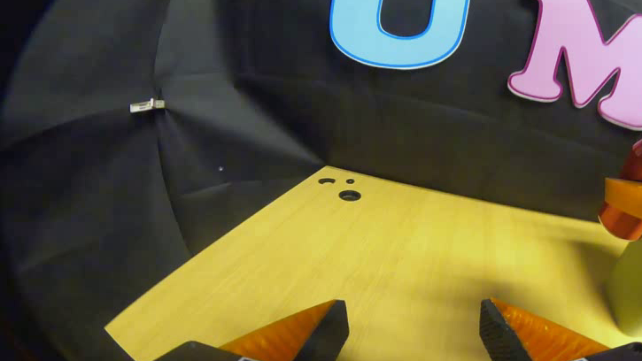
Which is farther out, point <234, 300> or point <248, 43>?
point <248, 43>

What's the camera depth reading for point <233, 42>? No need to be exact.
663 millimeters

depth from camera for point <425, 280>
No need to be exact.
421 millimeters

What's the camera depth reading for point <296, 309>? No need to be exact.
376 millimeters

